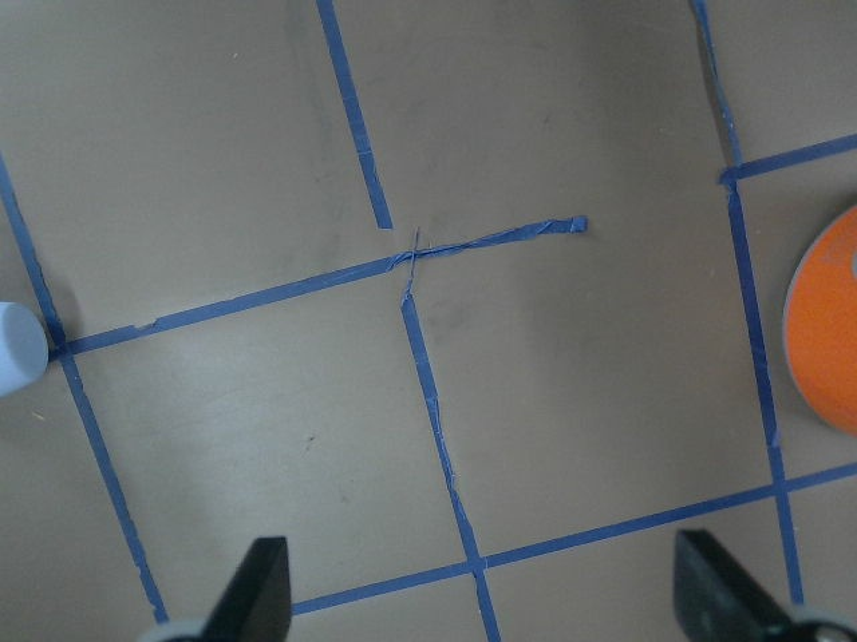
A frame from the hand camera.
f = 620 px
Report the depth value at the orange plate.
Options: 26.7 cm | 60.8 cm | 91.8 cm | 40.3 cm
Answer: 40.3 cm
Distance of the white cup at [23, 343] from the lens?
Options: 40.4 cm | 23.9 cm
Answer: 40.4 cm
